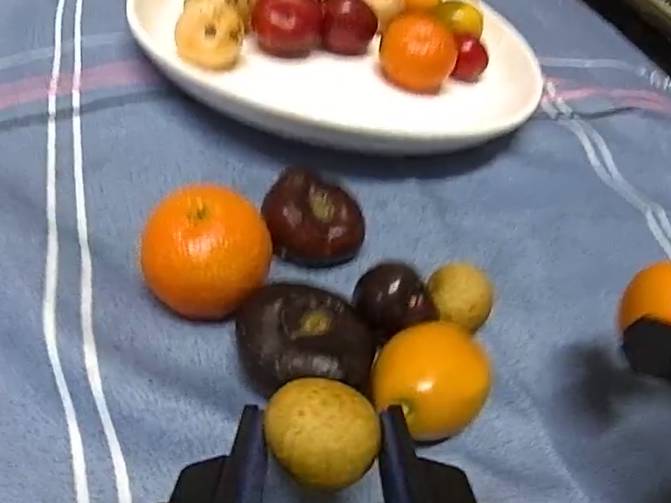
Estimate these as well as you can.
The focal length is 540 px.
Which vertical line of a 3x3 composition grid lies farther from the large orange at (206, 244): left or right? right
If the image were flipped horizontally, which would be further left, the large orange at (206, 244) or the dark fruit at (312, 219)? the dark fruit
